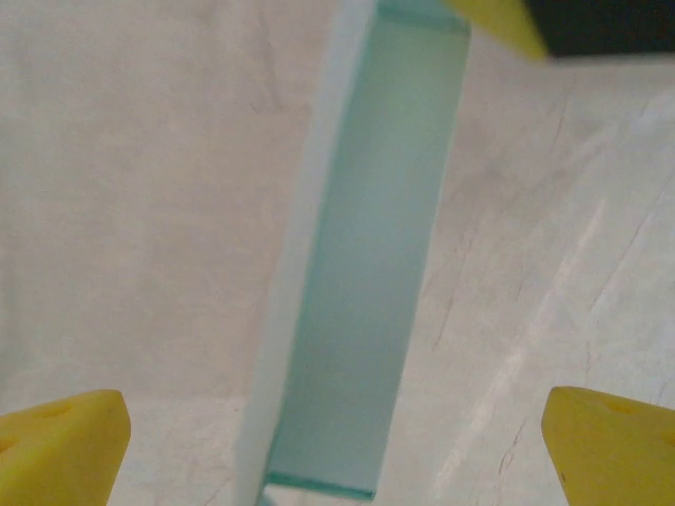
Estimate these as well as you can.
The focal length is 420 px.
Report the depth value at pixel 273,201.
23.0 cm
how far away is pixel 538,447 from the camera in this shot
22.1 cm
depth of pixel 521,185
22.2 cm
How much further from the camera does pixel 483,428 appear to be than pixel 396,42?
9.9 cm
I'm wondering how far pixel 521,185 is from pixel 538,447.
14.2 cm
